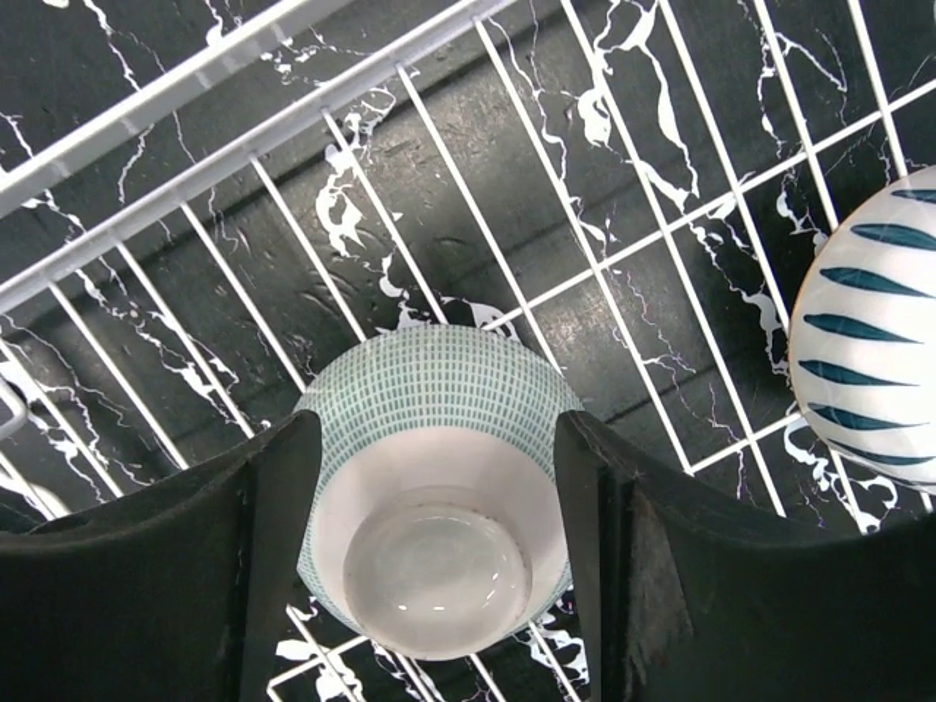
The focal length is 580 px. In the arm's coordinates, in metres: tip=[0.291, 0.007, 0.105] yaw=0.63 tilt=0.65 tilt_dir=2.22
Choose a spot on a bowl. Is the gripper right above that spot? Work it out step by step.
Bowl: pixel (433, 552)
Spot straight below the gripper: (439, 407)
Error right in the picture ≈ -0.001 m
Error up in the picture ≈ -0.033 m
Picture right, in the arm's axes = (cos(yaw), sin(yaw)) = (cos(0.63), sin(0.63)) = (0.808, 0.589)
Picture up, in the arm's axes = (-sin(yaw), cos(yaw)) = (-0.589, 0.808)
Move = error right * picture right + error up * picture up = -0.001 * (0.808, 0.589) + (-0.033) * (-0.589, 0.808) = (0.019, -0.027) m
New position = tip + move = (0.291, 0.007) + (0.019, -0.027) = (0.310, -0.020) m
Distance to move = sqrt(0.019^2 + (-0.027)^2) = 0.033 m
Lined up (within 0.02 m)? 0.033 >= 0.02, so no
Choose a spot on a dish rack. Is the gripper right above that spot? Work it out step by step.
Dish rack: pixel (236, 50)
Spot straight below the gripper: (439, 407)
Error right in the picture ≈ -0.040 m
Error up in the picture ≈ 0.083 m
Picture right, in the arm's axes = (cos(yaw), sin(yaw)) = (cos(0.63), sin(0.63)) = (0.808, 0.589)
Picture up, in the arm's axes = (-sin(yaw), cos(yaw)) = (-0.589, 0.808)
Move = error right * picture right + error up * picture up = -0.040 * (0.808, 0.589) + 0.083 * (-0.589, 0.808) = (-0.081, 0.044) m
New position = tip + move = (0.291, 0.007) + (-0.081, 0.044) = (0.210, 0.051) m
Distance to move = sqrt((-0.081)^2 + 0.044^2) = 0.092 m
Lined up (within 0.02 m)? 0.092 >= 0.02, so no
